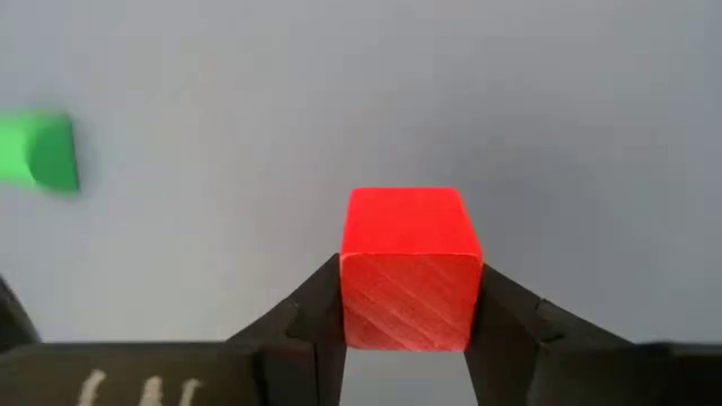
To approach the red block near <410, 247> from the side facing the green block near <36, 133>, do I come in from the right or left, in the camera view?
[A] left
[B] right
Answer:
[A]
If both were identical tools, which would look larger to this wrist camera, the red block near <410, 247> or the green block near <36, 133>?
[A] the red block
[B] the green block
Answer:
[A]
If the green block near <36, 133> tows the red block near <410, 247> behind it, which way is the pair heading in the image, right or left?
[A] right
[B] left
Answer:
[B]
